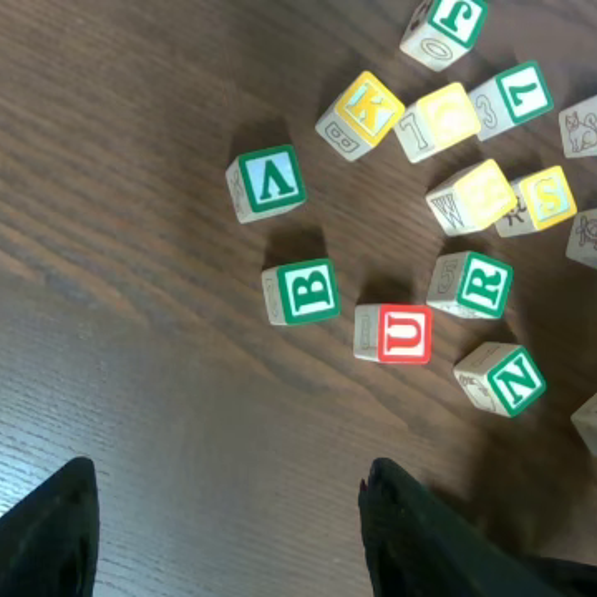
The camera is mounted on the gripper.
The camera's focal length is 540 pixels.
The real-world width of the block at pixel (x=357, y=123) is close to 4 cm.
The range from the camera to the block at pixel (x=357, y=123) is 28 cm.
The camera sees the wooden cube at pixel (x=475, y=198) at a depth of 29 cm.
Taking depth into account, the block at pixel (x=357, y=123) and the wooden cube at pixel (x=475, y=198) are 8 cm apart.
